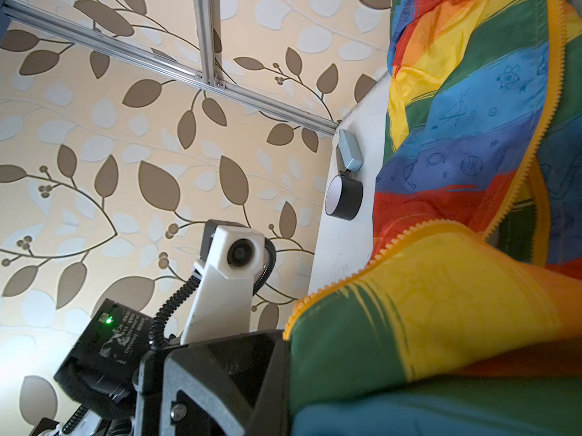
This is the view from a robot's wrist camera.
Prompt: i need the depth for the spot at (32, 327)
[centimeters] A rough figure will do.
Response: 59 centimeters

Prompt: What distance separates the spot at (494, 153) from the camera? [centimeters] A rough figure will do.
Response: 22 centimeters

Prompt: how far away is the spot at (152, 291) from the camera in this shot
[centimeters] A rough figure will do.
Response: 67 centimeters

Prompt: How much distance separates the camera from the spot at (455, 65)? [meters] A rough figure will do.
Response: 0.29 meters

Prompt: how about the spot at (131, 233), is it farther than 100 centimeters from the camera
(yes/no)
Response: No

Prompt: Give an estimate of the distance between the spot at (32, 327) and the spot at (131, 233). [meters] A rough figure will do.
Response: 0.29 meters

